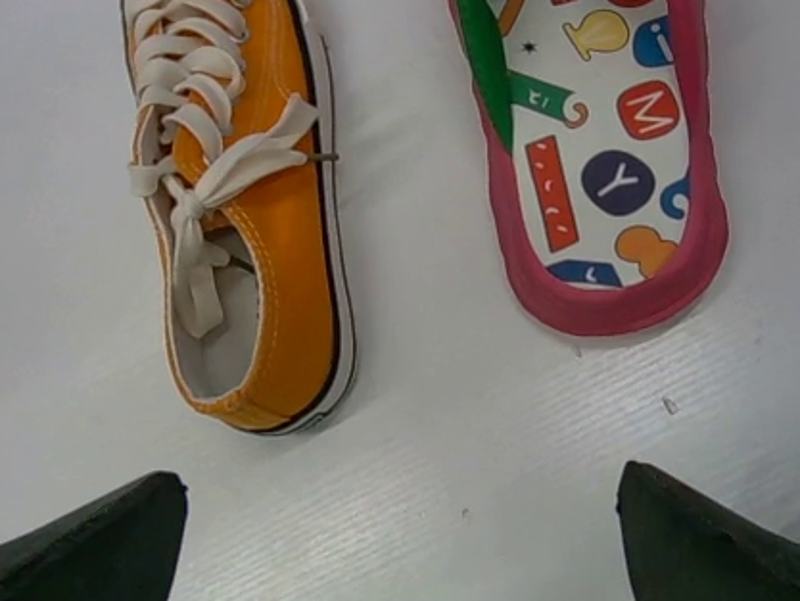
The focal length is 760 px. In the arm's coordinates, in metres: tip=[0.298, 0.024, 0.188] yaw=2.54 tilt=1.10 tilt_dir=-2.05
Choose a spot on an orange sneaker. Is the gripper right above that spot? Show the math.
Orange sneaker: pixel (223, 47)
Going straight down, the gripper lands at: (508, 516)
Offset right in the picture ~ -0.100 m
Offset up in the picture ~ 0.184 m
Picture right, in the arm's axes = (cos(yaw), sin(yaw)) = (cos(2.54), sin(2.54)) = (-0.824, 0.566)
Picture up, in the arm's axes = (-sin(yaw), cos(yaw)) = (-0.566, -0.824)
Move = offset right * picture right + offset up * picture up = -0.100 * (-0.824, 0.566) + 0.184 * (-0.566, -0.824) = (-0.022, -0.208) m
Goal = tip + move = (0.298, 0.024) + (-0.022, -0.208) = (0.276, -0.184) m
Distance to move = sqrt((-0.022)**2 + (-0.208)**2) = 0.209 m
Lined up (within 0.02 m)? 0.209 >= 0.02, so no
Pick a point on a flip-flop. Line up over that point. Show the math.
Flip-flop: pixel (578, 16)
Going straight down, the gripper lands at: (508, 516)
Offset right in the picture ~ 0.039 m
Offset up in the picture ~ 0.188 m
Picture right, in the arm's axes = (cos(yaw), sin(yaw)) = (cos(2.54), sin(2.54)) = (-0.824, 0.566)
Picture up, in the arm's axes = (-sin(yaw), cos(yaw)) = (-0.566, -0.824)
Move = offset right * picture right + offset up * picture up = 0.039 * (-0.824, 0.566) + 0.188 * (-0.566, -0.824) = (-0.139, -0.133) m
Goal = tip + move = (0.298, 0.024) + (-0.139, -0.133) = (0.159, -0.109) m
Distance to move = sqrt((-0.139)**2 + (-0.133)**2) = 0.192 m
Lined up before the move (within 0.02 m)? 0.192 >= 0.02, so no
